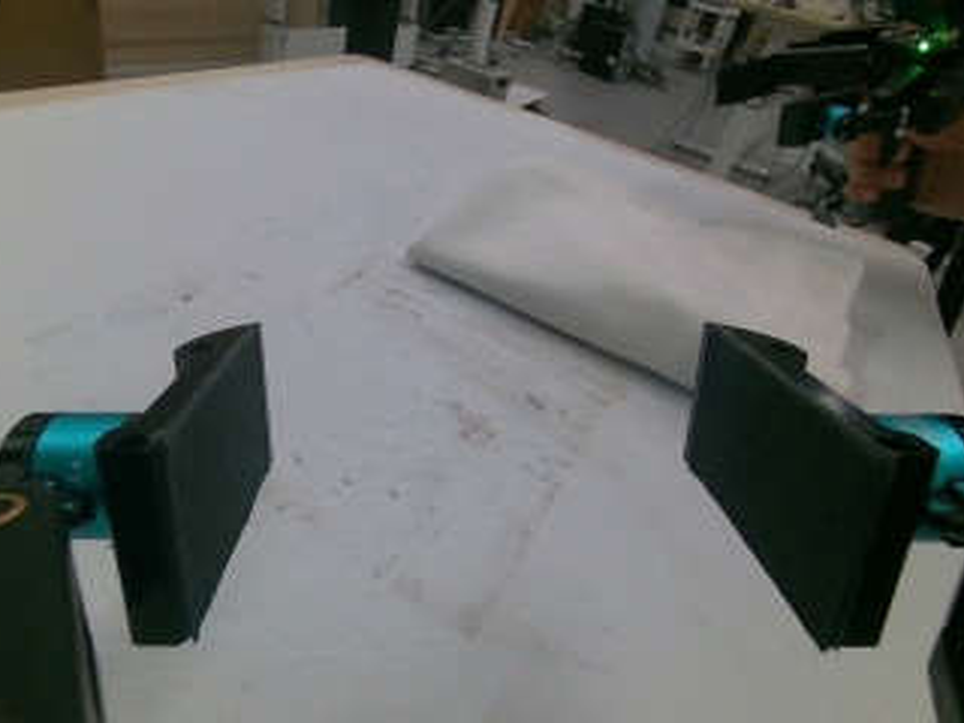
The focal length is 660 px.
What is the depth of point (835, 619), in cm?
7.5
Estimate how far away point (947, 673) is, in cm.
7.0
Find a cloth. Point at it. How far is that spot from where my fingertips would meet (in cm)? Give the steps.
Where the fingertips would meet: at (480, 372), depth ≈ 11.2 cm
Cloth: at (622, 272), depth ≈ 28.2 cm
Forward = object depth - fingertip depth = 28.2 - 11.2 = 17.0 cm
Right of the fingertips ≈ 7.6 cm
Down from the fingertips ≈ -4.0 cm
Straight-line distance = √(forward² + right² + down²) = √(17.0² + 7.6² + (-4.0)²) = 19.0 cm
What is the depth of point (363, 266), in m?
0.30
